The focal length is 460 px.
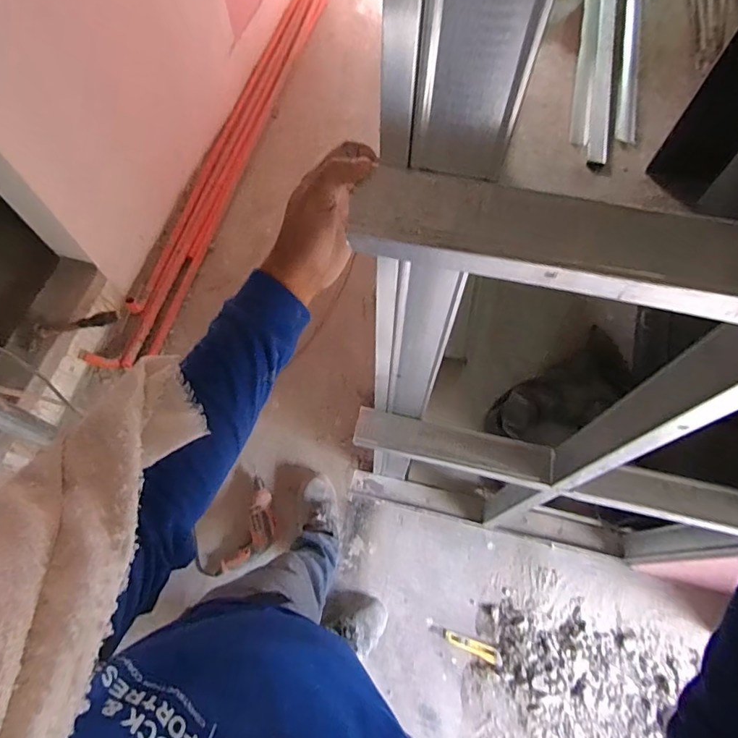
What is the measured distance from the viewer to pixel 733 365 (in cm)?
44.2

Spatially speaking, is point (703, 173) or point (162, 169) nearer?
point (703, 173)

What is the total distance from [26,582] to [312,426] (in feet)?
4.303

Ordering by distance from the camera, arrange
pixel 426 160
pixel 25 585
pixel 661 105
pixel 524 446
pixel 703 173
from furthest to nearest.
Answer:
pixel 661 105 → pixel 703 173 → pixel 524 446 → pixel 426 160 → pixel 25 585

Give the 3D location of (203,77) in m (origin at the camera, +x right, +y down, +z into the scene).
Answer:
(-0.732, -1.286, 1.945)

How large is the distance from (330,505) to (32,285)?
1265mm

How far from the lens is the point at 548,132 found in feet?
6.887

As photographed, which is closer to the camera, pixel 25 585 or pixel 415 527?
pixel 25 585

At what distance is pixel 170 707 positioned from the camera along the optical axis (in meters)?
0.249

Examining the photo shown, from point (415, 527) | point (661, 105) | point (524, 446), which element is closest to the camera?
point (524, 446)

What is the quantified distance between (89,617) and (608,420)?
2.178ft

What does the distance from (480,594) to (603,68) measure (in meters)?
2.374

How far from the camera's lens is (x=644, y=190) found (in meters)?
1.856

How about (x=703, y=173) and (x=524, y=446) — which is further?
(x=703, y=173)

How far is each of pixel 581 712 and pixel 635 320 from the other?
114.9 cm

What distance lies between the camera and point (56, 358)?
4.645ft

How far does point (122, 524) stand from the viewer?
0.914 feet

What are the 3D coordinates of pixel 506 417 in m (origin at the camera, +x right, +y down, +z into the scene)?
(0.447, 0.159, 1.520)

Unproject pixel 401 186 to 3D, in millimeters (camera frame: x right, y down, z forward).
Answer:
(27, -153, 379)

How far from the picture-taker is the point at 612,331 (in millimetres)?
1643

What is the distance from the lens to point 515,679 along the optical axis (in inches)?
49.36

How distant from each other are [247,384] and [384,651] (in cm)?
118.4

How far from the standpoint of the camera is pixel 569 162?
1.985 metres
